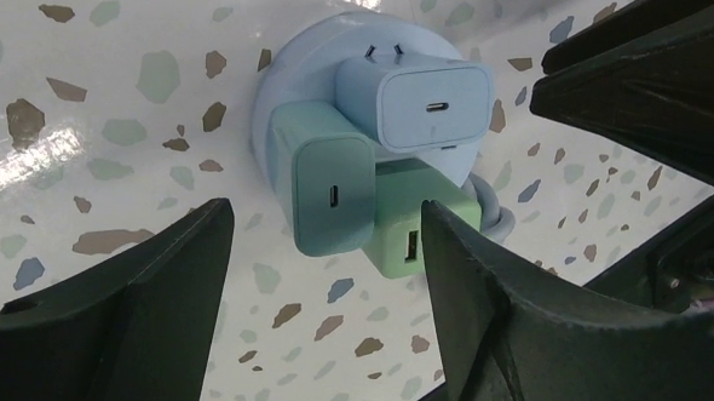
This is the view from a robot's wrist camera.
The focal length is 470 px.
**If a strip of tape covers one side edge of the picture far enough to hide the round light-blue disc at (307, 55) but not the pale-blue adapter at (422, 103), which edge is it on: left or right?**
Left

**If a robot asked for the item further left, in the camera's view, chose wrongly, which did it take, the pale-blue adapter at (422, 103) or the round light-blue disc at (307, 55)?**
The pale-blue adapter

